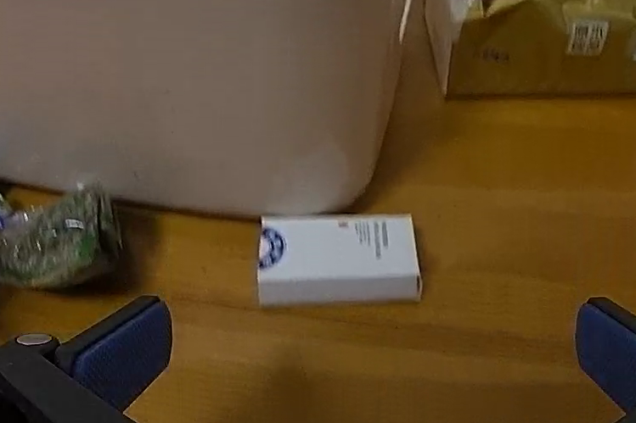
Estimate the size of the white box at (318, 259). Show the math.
Real size ≈ 5.9 cm
Endpoints: (257, 261), (416, 258)
Size in the image = √((416 - 257)² + (261 - 258)²) = 159 px
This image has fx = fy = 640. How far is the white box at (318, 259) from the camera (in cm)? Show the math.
Distance = focal length · real size / size in the image = 640 · 5.9 / 159 = 23.7 cm
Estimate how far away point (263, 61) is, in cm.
19.3
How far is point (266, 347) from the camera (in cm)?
21.9
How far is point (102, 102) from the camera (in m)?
0.211
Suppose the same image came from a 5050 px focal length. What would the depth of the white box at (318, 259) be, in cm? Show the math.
Distance = focal length · real size / size in the image = 5050 · 5.9 / 159 = 187.4 cm
